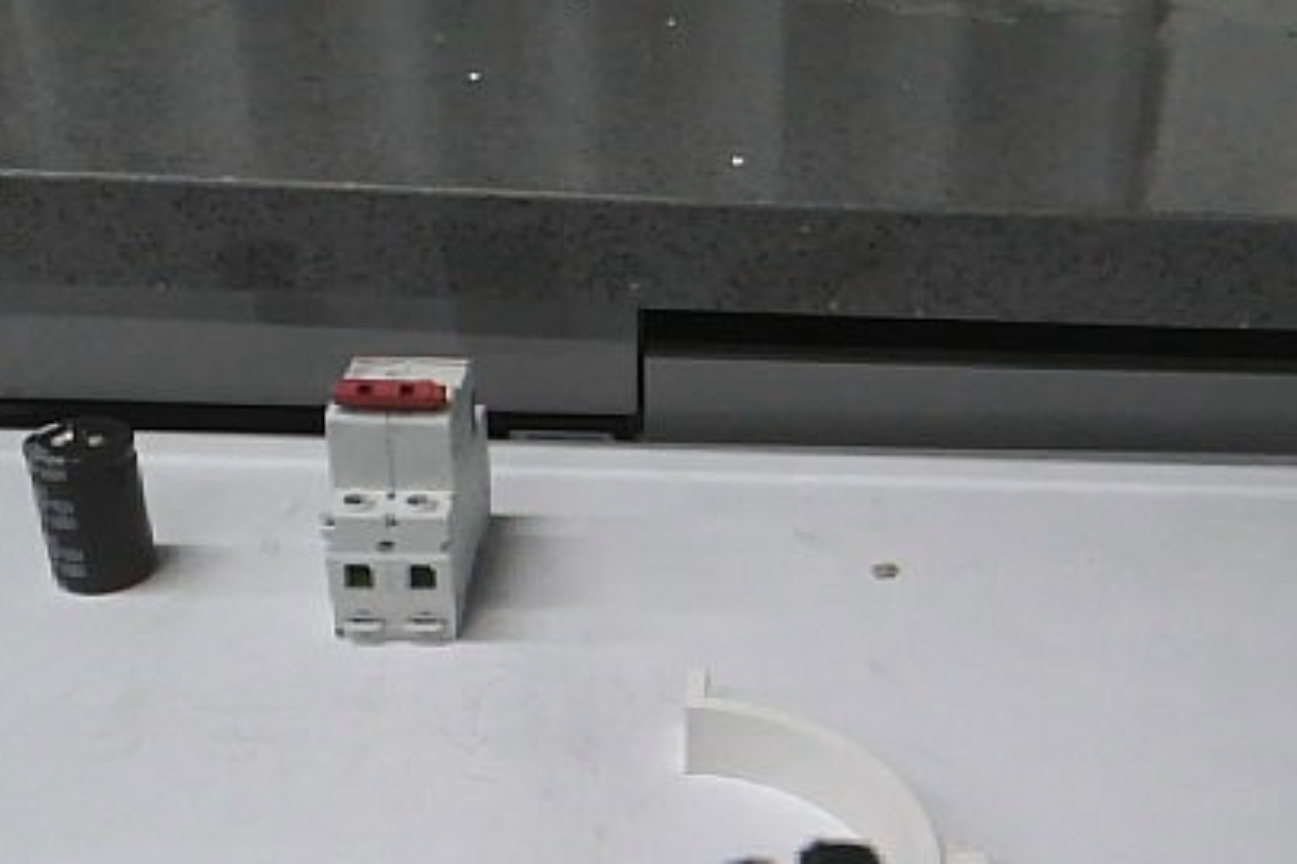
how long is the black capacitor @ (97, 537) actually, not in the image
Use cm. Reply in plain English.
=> close to 5.2 cm
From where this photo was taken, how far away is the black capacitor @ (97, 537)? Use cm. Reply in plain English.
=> It's roughly 46.6 cm from the lens.
